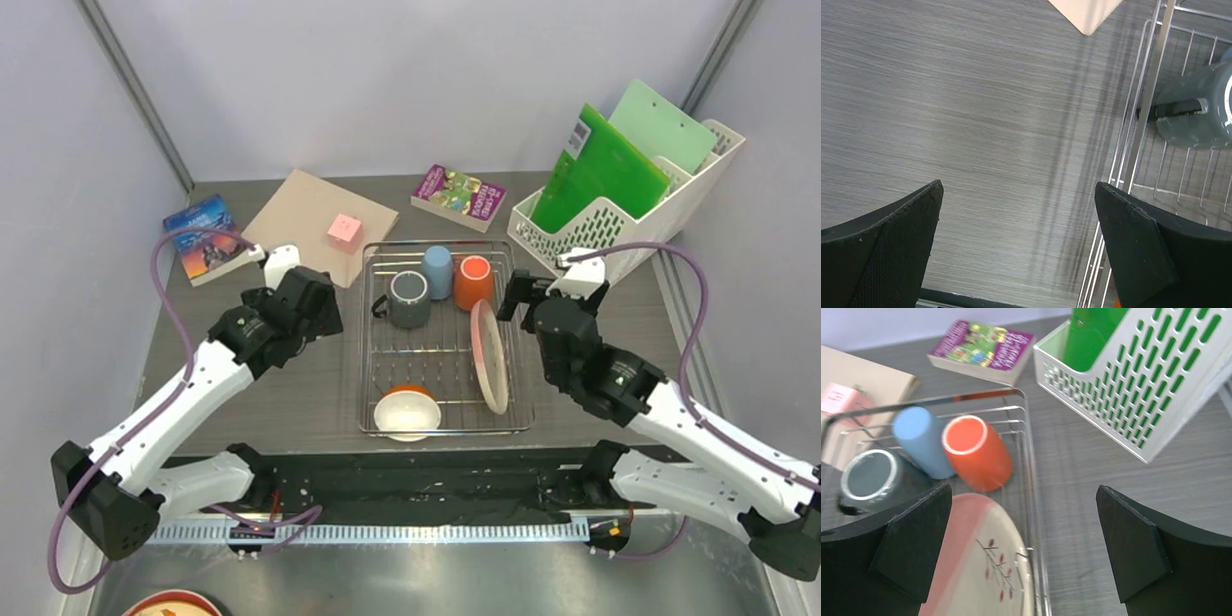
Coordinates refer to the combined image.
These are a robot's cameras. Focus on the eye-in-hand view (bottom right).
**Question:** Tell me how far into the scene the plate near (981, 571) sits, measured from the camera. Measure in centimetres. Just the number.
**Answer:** 25.8

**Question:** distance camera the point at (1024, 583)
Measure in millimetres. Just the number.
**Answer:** 327

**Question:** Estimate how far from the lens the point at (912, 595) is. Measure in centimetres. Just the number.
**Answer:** 10.0

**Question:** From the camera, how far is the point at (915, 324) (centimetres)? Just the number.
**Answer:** 58.1

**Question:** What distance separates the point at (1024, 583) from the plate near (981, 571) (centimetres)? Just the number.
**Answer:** 9.4

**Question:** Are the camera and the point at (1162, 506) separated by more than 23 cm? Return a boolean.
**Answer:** true

